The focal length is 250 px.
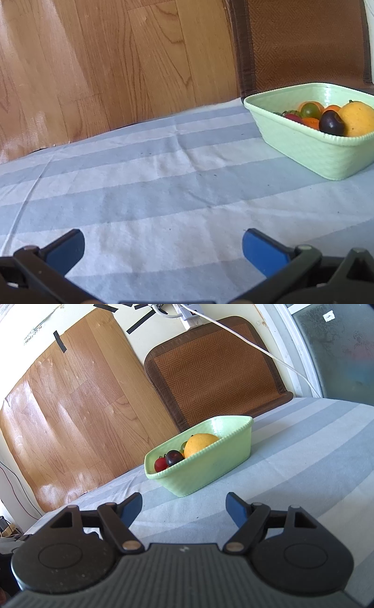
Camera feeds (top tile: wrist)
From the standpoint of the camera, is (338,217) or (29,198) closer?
(338,217)

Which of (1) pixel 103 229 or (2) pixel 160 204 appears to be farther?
(2) pixel 160 204

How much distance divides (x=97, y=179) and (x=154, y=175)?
74mm

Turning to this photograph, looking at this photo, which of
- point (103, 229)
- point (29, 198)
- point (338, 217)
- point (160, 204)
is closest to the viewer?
point (338, 217)

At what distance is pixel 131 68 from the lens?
0.450 metres

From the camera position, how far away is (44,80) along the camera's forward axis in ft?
1.407

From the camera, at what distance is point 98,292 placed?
14.8 cm

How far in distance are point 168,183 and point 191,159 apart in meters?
0.053

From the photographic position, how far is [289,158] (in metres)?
0.267

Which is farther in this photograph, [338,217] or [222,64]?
[222,64]

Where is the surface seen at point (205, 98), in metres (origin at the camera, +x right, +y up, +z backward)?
(0.038, 0.106, -0.497)

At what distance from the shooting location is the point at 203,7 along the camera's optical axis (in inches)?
16.33

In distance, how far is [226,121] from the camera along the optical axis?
0.410 meters

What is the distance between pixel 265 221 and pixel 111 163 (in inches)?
8.59

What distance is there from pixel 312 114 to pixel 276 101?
6.3 cm

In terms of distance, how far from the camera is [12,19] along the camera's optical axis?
0.357 meters

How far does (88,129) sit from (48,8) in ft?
0.864

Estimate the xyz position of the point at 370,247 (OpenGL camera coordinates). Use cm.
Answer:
(13.9, -6.7, -14.1)

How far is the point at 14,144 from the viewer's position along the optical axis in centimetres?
45.5

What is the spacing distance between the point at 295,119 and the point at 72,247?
9.33 inches

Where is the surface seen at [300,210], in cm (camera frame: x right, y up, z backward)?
(9.6, -4.7, -19.3)

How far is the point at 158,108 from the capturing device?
492mm

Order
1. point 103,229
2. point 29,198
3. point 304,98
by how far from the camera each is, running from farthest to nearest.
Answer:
point 304,98 > point 29,198 > point 103,229
